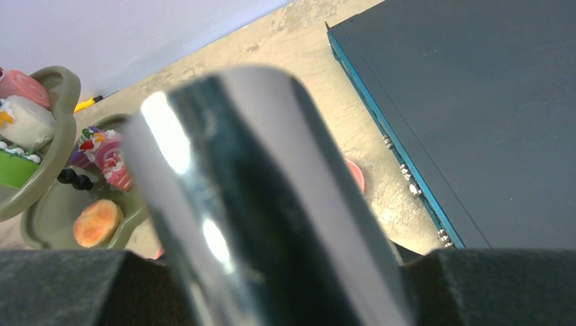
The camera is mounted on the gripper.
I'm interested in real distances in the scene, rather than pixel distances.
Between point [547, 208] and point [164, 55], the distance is 63 cm.
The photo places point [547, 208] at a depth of 22 cm.
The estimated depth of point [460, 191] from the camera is 25 cm.
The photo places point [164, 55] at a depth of 58 cm.
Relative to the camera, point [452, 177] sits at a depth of 25 cm.
